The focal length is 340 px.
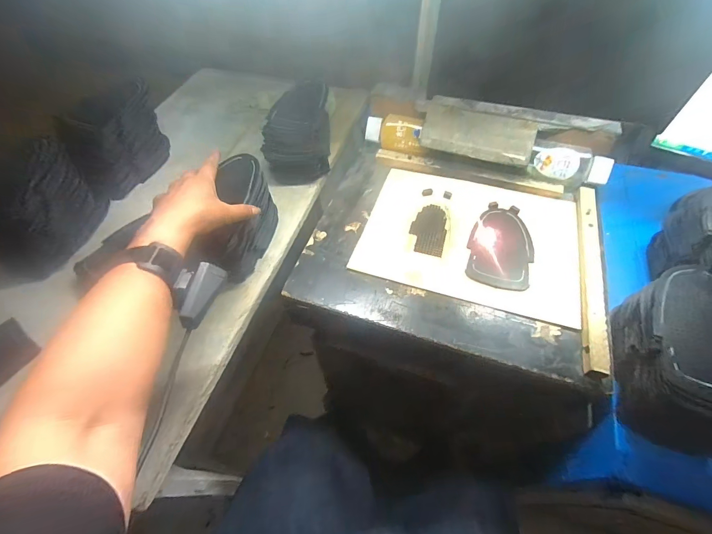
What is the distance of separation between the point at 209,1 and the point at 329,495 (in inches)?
40.85

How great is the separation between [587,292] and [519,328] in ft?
0.368

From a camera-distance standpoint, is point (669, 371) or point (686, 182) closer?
point (669, 371)

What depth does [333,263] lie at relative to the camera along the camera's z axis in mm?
531

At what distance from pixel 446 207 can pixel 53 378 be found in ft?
1.792

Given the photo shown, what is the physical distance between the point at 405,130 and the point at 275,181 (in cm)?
27.7

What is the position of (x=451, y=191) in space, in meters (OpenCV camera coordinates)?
(0.173, -0.136, 0.609)

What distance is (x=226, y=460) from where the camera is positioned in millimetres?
1035

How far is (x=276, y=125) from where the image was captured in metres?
0.660

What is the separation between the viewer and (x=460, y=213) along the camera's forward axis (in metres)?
0.581

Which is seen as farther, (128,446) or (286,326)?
(286,326)

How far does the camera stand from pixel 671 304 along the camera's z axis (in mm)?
393

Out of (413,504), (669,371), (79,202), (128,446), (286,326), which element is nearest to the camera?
(128,446)

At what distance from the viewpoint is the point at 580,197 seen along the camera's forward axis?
22.69 inches

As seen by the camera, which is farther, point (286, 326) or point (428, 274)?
point (286, 326)

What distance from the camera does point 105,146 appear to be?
62.3cm

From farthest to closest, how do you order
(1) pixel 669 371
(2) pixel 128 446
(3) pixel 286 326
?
(3) pixel 286 326 > (1) pixel 669 371 > (2) pixel 128 446

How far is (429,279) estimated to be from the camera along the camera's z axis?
0.506 metres

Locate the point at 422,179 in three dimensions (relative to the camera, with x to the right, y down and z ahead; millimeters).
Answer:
(125, -166, 636)

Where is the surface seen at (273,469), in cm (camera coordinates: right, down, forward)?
(-13.8, 33.9, 56.3)

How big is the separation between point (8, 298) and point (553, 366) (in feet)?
2.699

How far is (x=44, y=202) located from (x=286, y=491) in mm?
604

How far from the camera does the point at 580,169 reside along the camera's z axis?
59.0cm
